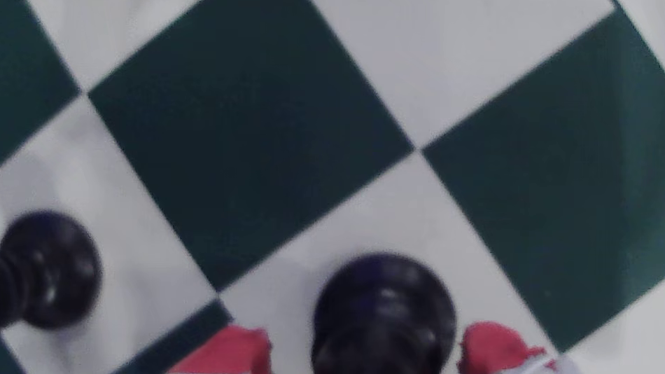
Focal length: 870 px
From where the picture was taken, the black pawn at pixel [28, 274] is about 4.7 inches away.
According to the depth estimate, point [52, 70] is 5.2 inches from the camera.
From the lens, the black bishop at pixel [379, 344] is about 3.8 inches away.
